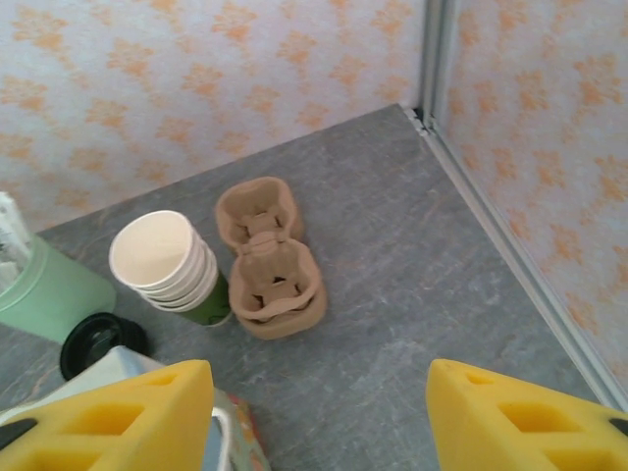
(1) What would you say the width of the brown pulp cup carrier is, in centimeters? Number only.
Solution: 9.3
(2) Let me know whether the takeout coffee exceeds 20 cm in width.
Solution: no
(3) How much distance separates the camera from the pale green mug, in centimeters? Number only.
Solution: 45.5
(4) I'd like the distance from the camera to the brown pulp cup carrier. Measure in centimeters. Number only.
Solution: 47.1
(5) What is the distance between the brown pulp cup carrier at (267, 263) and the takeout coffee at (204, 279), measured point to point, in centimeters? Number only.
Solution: 8.3
